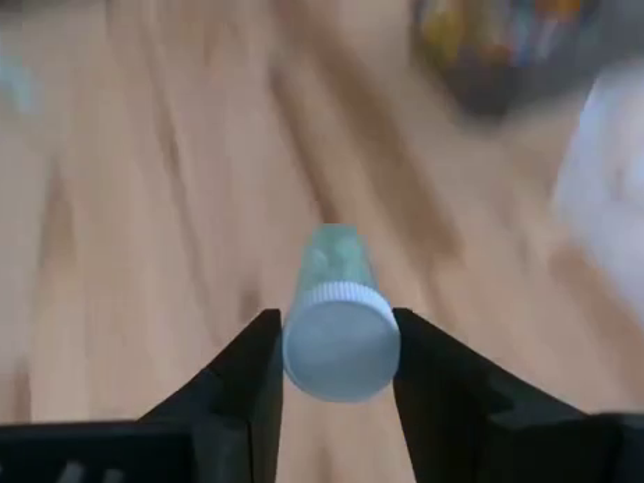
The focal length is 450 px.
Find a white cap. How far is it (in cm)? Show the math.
Position in the image: (340, 346)
Edge pixels: (340, 282), (340, 401)
Apparent size = 401 - 282 = 119 px
Real size: about 2.5 cm
Distance from the camera = focal length * real size / apparent size = 450 * 2.5 / 119 = 9.5 cm
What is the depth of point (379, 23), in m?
0.413
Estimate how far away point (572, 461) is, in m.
0.043
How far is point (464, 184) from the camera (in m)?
0.329
